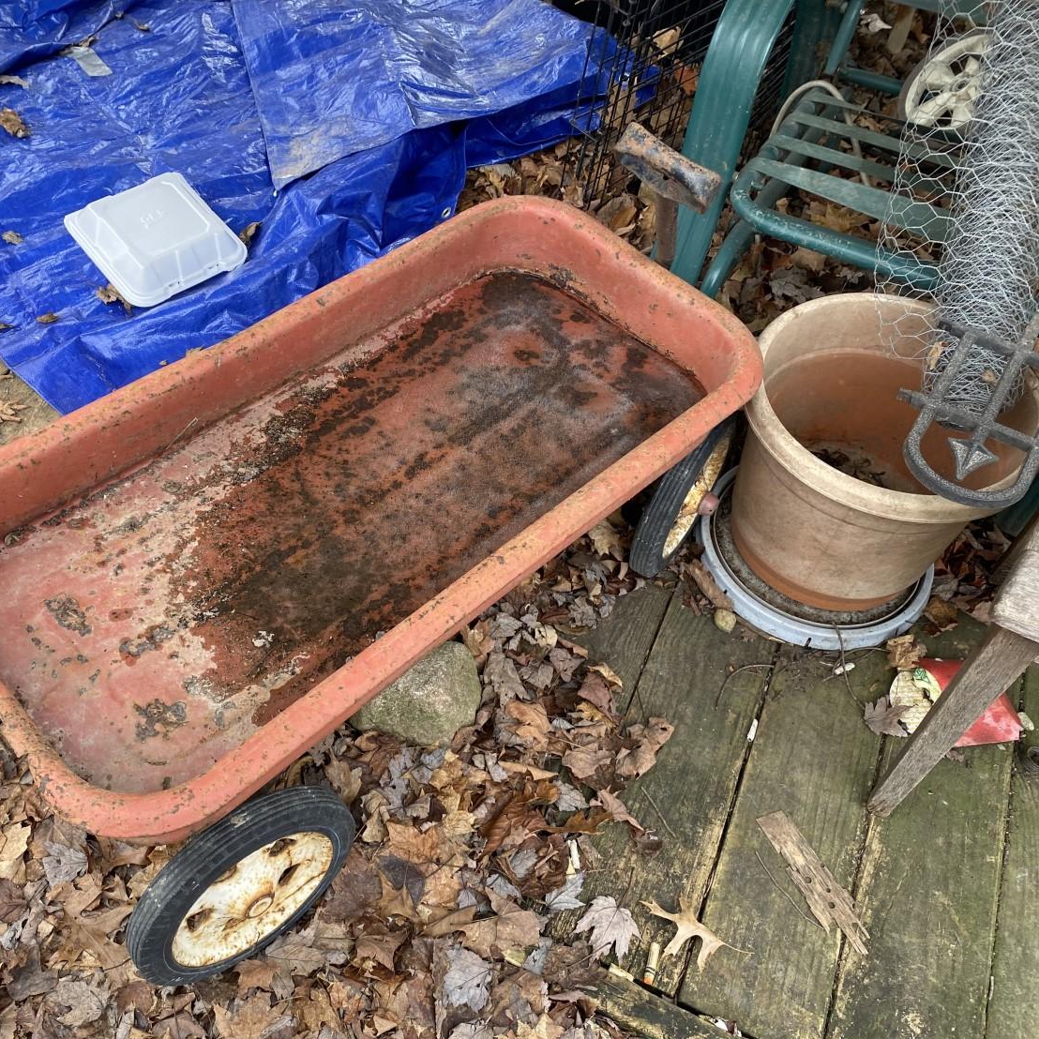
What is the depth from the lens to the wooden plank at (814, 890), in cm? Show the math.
Edges: (766, 815), (867, 954)
Actual size across the line of sight ≈ 43.1 cm
Size in the image = √((867 - 766)² + (954 - 815)²) = 172 px
Focal length ≈ 830 px
Distance = focal length × actual size / size in the image = 830 × 43.1 / 172 = 208.0 cm
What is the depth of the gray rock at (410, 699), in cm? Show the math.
Edges: (359, 729), (464, 644)
Actual size across the line of sight ≈ 37.0 cm
Size in the image = √((464 - 359)² + (729 - 644)²) = 135 px
Distance = focal length × actual size / size in the image = 830 × 37.0 / 135 = 227.5 cm
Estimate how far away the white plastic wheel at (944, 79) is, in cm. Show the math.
Edges: (975, 29), (957, 130)
Actual size across the line of sight ≈ 28.1 cm
Size in the image = √((975 - 957)² + (130 - 29)²) = 103 px
Distance = focal length × actual size / size in the image = 830 × 28.1 / 103 = 226.4 cm
